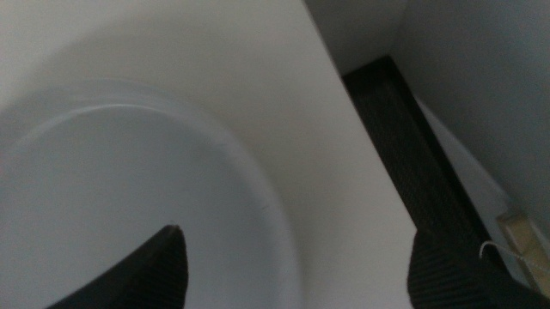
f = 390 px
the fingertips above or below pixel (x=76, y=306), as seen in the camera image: above
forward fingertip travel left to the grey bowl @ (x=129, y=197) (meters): 0.068
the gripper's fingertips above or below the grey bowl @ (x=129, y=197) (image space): below
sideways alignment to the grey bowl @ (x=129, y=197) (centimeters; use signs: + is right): -7.7
